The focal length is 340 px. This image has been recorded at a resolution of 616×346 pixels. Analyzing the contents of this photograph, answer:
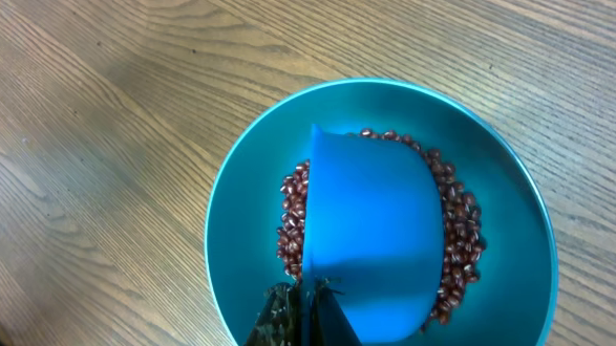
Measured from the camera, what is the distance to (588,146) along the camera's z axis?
0.689 feet

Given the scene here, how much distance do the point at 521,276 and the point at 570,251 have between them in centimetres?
9.3

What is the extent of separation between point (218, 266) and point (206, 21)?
239 millimetres

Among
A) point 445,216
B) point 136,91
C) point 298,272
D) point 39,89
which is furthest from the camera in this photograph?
point 39,89

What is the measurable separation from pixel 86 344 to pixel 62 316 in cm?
4.8

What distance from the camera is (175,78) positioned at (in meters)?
0.34

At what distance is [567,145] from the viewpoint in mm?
214

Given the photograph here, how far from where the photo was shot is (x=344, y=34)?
0.893 feet

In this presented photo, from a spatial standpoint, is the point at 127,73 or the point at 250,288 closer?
the point at 250,288

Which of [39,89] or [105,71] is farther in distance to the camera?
[39,89]

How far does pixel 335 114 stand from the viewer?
0.19m

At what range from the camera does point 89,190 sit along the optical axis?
376 mm

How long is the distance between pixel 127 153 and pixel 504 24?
356mm

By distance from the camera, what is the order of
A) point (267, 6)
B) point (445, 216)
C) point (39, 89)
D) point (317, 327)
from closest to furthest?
point (317, 327), point (445, 216), point (267, 6), point (39, 89)

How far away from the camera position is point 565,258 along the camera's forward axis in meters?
0.21

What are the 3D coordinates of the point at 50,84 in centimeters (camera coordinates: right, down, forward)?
(-30.7, -10.6, 40.6)

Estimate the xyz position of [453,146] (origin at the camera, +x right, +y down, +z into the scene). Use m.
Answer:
(0.078, -0.014, 0.180)

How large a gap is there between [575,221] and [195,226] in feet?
0.97

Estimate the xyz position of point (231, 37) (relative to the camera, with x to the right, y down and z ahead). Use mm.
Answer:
(-70, -124, 312)

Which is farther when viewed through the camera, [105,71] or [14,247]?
[14,247]

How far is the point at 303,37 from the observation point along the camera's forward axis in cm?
28.5

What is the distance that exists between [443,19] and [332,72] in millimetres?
89

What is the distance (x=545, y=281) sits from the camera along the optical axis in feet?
0.43
